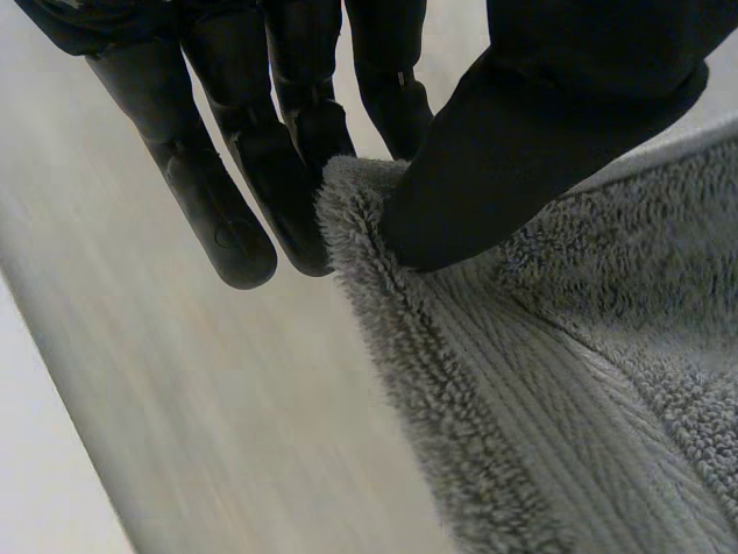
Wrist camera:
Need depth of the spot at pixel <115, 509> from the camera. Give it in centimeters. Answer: 50.9 cm
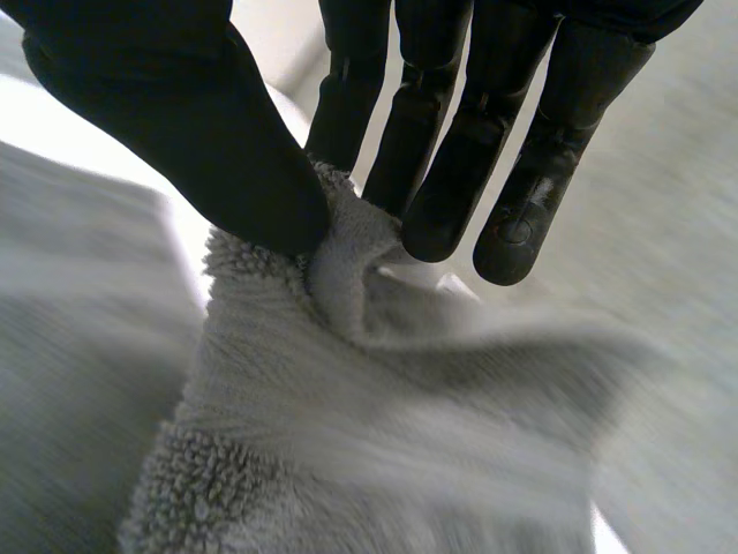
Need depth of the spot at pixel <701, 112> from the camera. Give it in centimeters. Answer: 50.6 cm
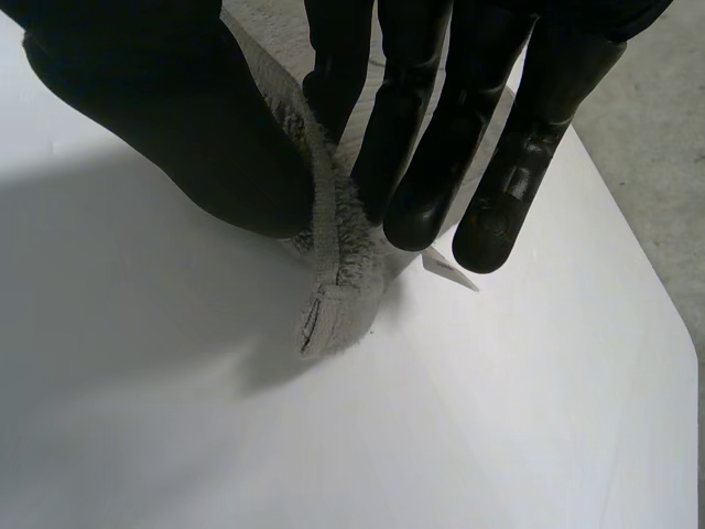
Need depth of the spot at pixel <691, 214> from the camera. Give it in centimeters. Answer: 56.7 cm
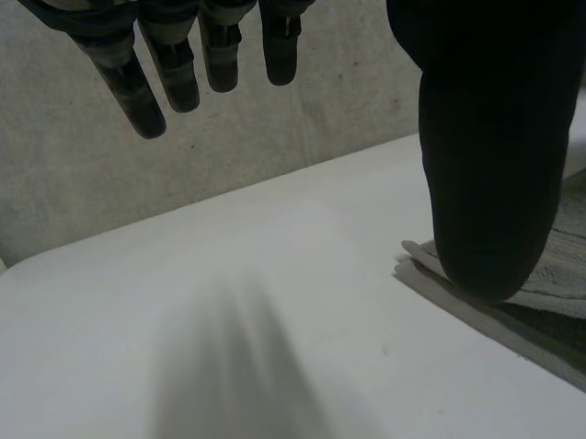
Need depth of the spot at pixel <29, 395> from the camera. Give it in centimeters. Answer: 27.8 cm
